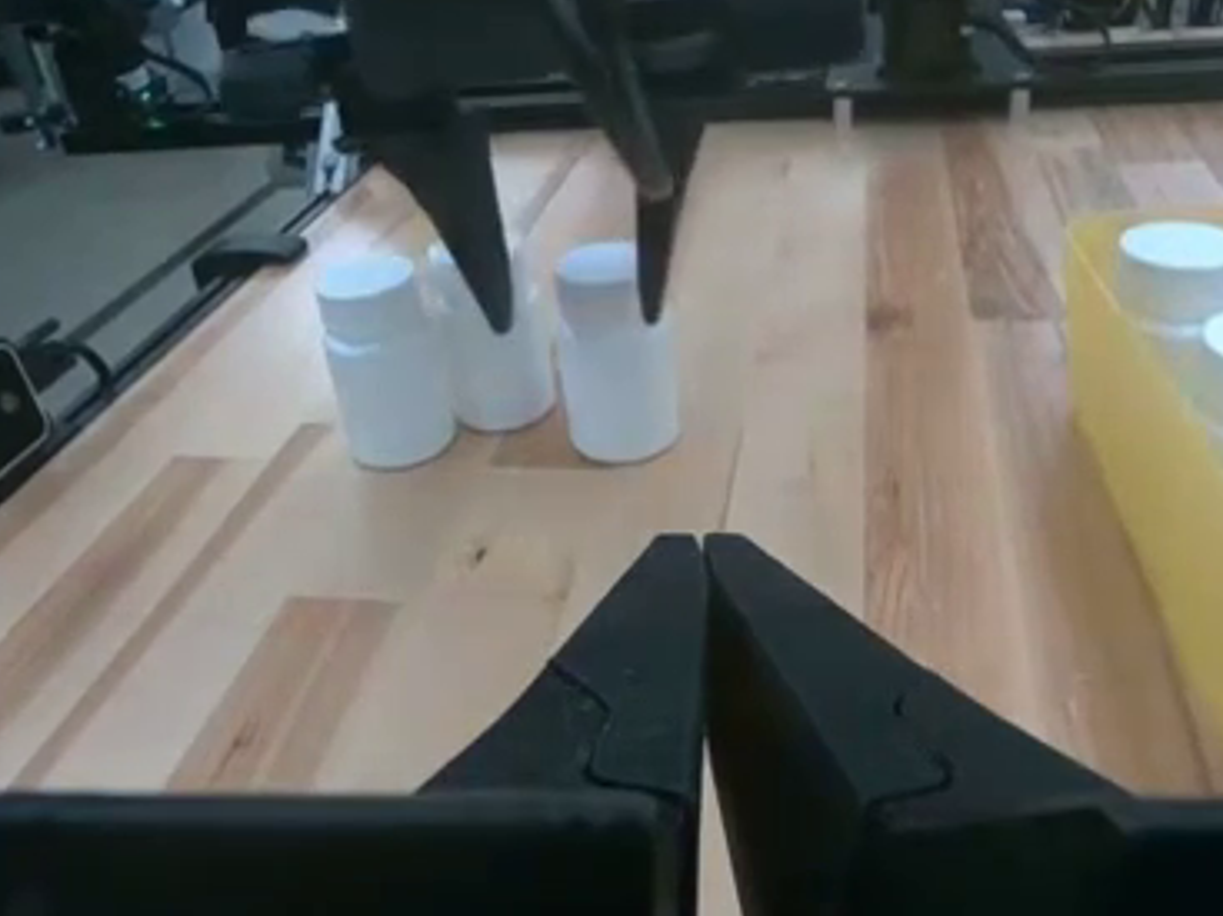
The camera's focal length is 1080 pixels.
**Question:** Move the bottle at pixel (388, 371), not the camera: which way, horizontally, gets it centred in the image?
**Answer:** Right

**Question:** Check this for me: is the bottle wider than 20 millimetres?
**Answer:** Yes

